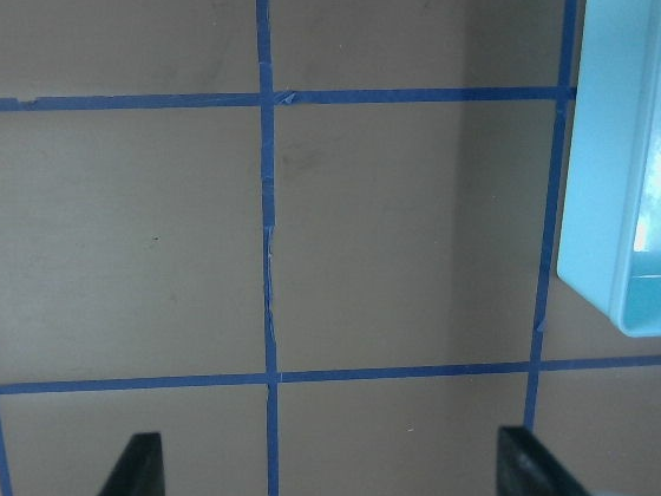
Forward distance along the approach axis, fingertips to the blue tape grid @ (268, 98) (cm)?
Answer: Approximately 28.6 cm.
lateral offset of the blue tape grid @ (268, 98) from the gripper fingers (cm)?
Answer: 2.6 cm to the left.
